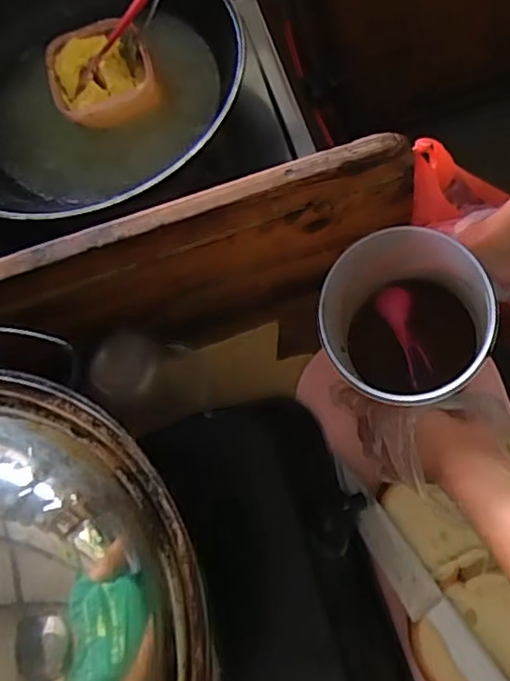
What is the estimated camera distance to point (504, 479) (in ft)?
1.387

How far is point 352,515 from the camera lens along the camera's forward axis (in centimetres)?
56.2

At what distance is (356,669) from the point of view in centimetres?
52.5

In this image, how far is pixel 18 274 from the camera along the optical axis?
45.3cm

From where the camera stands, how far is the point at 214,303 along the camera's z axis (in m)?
0.618

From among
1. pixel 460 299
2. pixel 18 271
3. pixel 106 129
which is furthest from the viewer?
pixel 106 129

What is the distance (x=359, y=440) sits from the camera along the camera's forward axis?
57.7cm

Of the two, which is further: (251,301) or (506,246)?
(251,301)

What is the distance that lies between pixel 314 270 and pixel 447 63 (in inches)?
31.97

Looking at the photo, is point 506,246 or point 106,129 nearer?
point 506,246

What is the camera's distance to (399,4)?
1.009 meters

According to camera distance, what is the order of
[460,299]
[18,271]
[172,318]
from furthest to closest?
1. [172,318]
2. [460,299]
3. [18,271]

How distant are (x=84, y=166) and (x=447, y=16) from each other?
776 mm

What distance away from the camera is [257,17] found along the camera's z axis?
718 millimetres

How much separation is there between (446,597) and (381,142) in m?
0.388

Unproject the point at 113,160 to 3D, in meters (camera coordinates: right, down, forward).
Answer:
(-0.160, -0.215, 0.731)

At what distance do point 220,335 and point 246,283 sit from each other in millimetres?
113

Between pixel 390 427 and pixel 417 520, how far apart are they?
0.419ft

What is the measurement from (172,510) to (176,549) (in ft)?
0.067

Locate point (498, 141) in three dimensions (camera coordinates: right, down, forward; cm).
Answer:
(58.0, -47.1, 132.7)

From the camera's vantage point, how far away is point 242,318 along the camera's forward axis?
2.211 feet

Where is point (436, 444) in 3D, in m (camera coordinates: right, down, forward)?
(0.137, 0.076, 0.461)
